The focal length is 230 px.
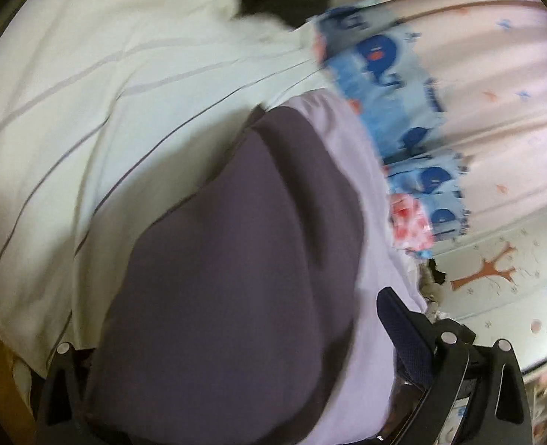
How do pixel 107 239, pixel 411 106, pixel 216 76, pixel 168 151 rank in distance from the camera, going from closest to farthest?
pixel 107 239
pixel 168 151
pixel 216 76
pixel 411 106

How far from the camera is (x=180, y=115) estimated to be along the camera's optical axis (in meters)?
0.190

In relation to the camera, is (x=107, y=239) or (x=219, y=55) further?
(x=219, y=55)

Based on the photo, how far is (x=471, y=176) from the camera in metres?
0.988

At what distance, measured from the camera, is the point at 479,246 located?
53.28 inches

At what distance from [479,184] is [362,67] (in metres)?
1.047

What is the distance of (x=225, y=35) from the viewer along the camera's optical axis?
1.062 ft

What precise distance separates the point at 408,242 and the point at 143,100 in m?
1.180

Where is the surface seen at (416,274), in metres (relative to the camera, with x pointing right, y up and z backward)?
(0.752, -0.274, -1.013)

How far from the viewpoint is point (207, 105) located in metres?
0.228

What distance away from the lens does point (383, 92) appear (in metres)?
0.908

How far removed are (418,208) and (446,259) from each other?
899 mm

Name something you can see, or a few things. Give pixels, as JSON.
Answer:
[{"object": "curtain", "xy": [506, 89]}, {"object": "white striped bed sheet", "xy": [96, 89]}]

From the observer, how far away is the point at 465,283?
131.7cm

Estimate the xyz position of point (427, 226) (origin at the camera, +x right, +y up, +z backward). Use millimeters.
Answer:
(902, -23, -1127)

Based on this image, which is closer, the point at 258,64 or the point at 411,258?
the point at 258,64

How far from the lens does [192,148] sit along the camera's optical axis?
193 mm

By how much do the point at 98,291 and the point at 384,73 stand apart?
1.235m
